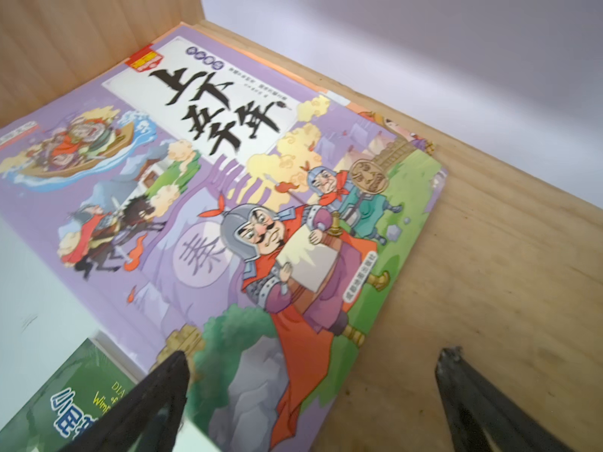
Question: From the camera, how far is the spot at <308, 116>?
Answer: 0.168 metres

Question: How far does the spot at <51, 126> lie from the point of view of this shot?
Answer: 0.162 metres

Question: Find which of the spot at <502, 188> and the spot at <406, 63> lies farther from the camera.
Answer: the spot at <406, 63>

